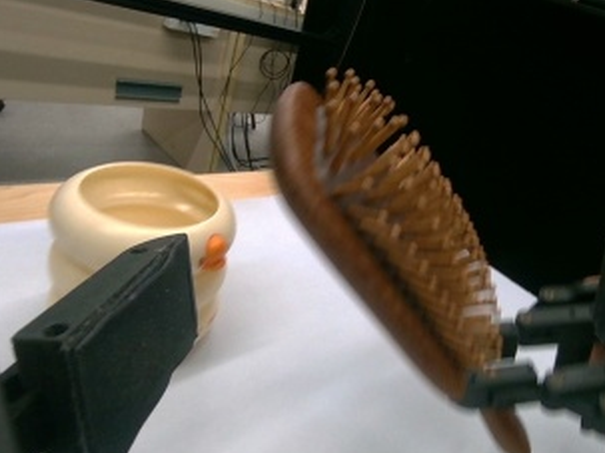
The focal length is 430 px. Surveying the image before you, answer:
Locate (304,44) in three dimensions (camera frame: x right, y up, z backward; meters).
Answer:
(0.008, 0.558, -1.331)

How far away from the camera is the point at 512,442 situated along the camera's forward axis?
21.7 cm

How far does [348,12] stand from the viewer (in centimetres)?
133.0

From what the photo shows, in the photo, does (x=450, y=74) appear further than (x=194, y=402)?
Yes

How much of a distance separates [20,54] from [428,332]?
139.8 cm

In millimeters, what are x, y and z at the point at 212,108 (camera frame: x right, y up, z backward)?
(-322, 429, -1618)

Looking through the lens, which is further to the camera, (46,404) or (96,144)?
(96,144)

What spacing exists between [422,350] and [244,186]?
42.2 cm

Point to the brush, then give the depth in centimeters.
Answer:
(376, 246), 15.2 centimeters

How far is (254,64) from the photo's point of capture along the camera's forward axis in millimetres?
1610

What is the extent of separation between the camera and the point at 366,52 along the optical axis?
55.43 inches

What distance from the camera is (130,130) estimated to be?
6.684ft

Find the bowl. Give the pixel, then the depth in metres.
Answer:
[140,218], 0.264 metres

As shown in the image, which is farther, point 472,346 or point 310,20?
point 310,20

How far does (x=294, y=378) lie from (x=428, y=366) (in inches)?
5.64

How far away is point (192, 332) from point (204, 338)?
0.23m

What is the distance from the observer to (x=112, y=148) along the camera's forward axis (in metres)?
1.85

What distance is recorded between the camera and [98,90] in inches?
54.41

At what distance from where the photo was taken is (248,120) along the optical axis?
6.158 feet
